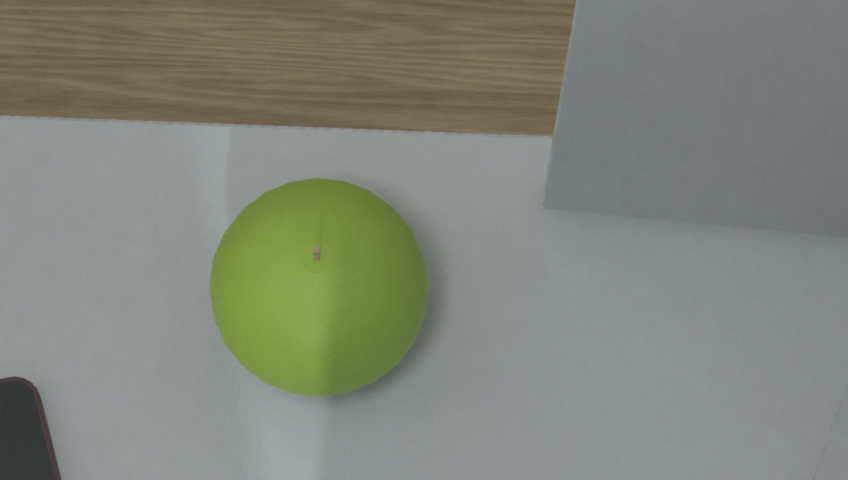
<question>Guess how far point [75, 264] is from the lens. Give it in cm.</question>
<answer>113.7</answer>
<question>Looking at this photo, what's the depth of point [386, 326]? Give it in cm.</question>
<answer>106.6</answer>
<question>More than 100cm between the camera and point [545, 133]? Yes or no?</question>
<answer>Yes.</answer>
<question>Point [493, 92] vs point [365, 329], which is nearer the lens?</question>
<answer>point [365, 329]</answer>
